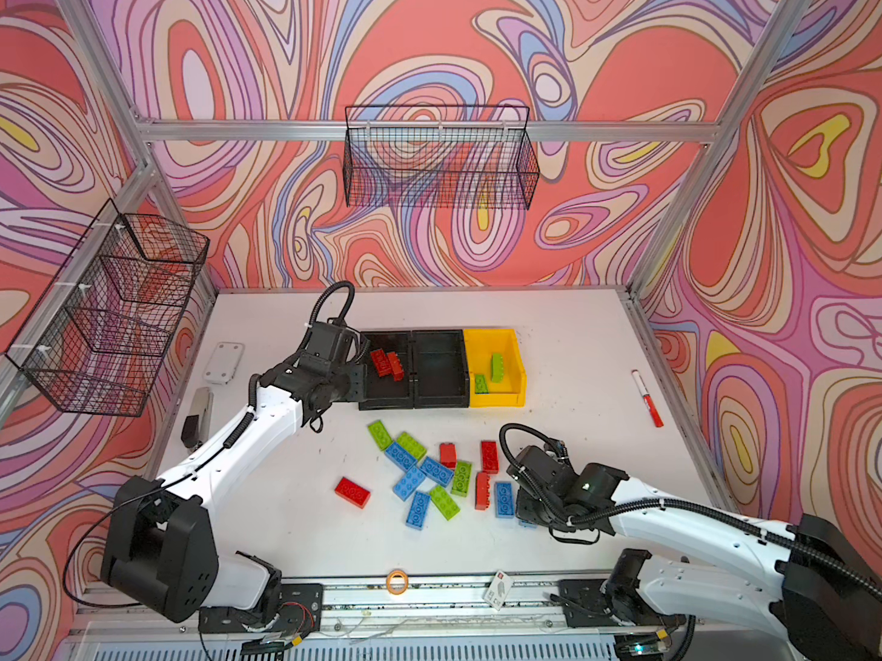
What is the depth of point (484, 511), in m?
0.847
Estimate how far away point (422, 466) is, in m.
0.898
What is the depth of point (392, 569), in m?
0.782
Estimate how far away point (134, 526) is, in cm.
42.1
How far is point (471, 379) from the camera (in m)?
0.962
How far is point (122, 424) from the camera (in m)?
0.888
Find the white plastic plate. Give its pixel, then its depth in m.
(226, 358), 1.073 m
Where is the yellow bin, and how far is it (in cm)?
(480, 351), 111.2 cm
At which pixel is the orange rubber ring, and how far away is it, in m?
(397, 572), 0.771 m
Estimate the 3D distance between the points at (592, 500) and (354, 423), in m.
0.532
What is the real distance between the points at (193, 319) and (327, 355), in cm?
71.4
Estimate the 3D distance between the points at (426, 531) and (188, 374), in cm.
68.6
